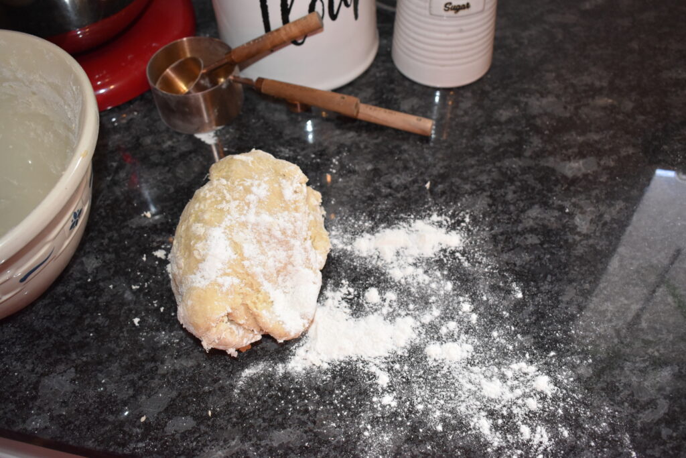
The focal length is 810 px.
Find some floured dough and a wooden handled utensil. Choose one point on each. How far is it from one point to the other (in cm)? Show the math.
Floured dough: pixel (249, 253), depth ≈ 61.4 cm
Wooden handled utensil: pixel (340, 104), depth ≈ 75.7 cm
Difference in the image plane ≈ 15.1 cm
Depth difference = 75.7 − 61.4 = 14.3 cm
Total distance = √(difference in the image plane² + depth difference²) = √(15.1² + 14.3²) = 20.8 cm
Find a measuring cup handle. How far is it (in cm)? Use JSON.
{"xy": [275, 38], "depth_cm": 73.0}
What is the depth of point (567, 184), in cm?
73.3
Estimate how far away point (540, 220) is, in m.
0.707
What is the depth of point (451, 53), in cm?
77.8
